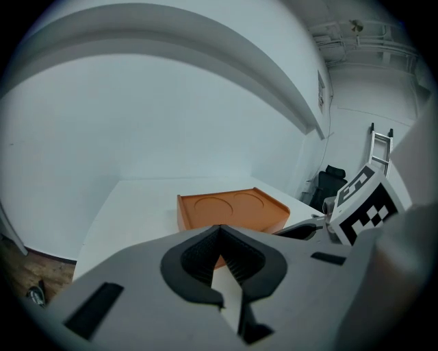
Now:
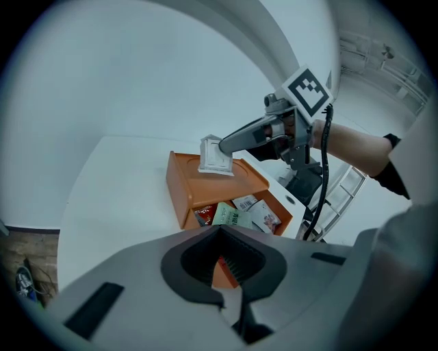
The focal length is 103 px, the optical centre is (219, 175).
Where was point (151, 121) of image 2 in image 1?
[162, 163]
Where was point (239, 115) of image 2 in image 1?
[245, 142]
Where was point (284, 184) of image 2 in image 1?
[308, 199]
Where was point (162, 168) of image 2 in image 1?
[173, 210]
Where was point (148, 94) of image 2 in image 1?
[155, 139]
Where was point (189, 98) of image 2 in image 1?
[193, 136]
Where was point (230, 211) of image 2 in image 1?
hidden
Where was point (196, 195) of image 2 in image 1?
hidden
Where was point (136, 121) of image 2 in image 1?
[148, 165]
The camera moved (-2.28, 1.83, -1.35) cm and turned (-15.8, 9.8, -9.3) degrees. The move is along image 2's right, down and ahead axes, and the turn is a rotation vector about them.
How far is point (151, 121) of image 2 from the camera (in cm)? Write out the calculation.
Match in image 1: (162, 163)
Lens distortion: too large to triangulate
Estimated depth ≈ 37.3 cm
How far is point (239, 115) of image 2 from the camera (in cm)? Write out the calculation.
Match in image 1: (245, 142)
Lens distortion: too large to triangulate
Estimated depth ≈ 61.5 cm
